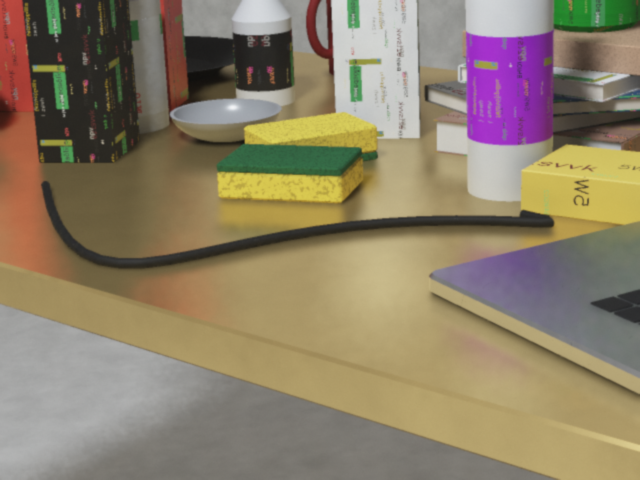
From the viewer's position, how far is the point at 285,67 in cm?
132.3

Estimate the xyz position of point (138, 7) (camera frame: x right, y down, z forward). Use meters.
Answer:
(-0.152, -0.195, 1.220)

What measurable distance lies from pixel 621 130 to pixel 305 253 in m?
0.30

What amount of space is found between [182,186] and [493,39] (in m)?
0.26

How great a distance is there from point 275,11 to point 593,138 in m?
0.37

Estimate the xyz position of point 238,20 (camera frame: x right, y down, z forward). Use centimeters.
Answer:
(-7.3, -19.8, 131.1)

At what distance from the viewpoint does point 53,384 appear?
2501 millimetres

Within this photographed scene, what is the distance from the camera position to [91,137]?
115.4 cm

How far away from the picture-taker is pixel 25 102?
53.07 inches

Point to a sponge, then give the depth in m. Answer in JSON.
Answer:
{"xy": [290, 173], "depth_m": 1.026}

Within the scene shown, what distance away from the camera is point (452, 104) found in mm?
1171

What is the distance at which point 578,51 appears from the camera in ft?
3.65

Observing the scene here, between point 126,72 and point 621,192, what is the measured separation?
1.443 feet

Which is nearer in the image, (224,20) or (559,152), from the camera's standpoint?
(559,152)

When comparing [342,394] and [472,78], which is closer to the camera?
[342,394]

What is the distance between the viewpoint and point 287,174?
1.03 m

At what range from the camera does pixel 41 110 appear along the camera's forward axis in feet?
3.79

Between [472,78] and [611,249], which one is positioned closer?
[611,249]
